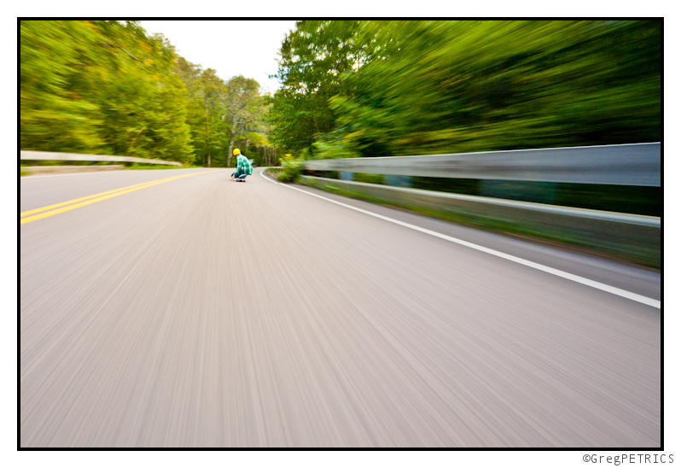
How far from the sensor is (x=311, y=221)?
236 inches

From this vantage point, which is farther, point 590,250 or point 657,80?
point 657,80

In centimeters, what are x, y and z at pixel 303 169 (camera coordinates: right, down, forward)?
(-165, -287, 1598)

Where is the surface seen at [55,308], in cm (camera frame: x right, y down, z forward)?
(-181, 47, 227)

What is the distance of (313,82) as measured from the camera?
2011cm

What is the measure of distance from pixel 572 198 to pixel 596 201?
0.35 metres

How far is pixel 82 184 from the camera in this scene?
10.7 metres

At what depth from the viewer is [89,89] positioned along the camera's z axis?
75.9 ft

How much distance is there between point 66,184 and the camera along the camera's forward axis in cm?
1062

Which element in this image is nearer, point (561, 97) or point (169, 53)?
point (561, 97)

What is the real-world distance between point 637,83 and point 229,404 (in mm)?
5855

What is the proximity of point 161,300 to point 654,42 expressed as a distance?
6.01m

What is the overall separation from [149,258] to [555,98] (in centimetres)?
616

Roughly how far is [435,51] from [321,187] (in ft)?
19.2

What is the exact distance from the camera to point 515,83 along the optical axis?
644 centimetres

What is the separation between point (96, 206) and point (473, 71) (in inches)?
309

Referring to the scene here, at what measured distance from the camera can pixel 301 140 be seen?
2283cm

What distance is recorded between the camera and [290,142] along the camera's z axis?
23.0 metres

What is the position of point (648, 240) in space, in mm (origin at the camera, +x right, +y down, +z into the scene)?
(2563, 53, 2984)

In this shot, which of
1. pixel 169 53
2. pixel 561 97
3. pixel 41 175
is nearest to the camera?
pixel 561 97

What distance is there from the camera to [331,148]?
42.9ft

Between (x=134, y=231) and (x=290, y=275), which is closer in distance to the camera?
(x=290, y=275)

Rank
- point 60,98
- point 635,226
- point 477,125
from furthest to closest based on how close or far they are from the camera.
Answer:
1. point 60,98
2. point 477,125
3. point 635,226
